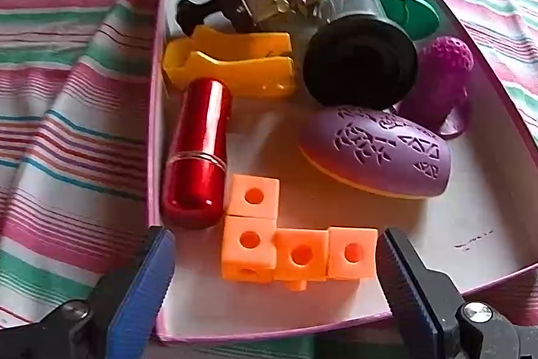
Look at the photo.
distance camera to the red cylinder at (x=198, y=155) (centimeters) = 15.8
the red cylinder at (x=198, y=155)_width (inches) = 0.9
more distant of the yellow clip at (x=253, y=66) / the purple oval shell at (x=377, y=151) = yellow clip
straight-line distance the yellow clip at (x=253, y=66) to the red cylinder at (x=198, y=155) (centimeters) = 5.6
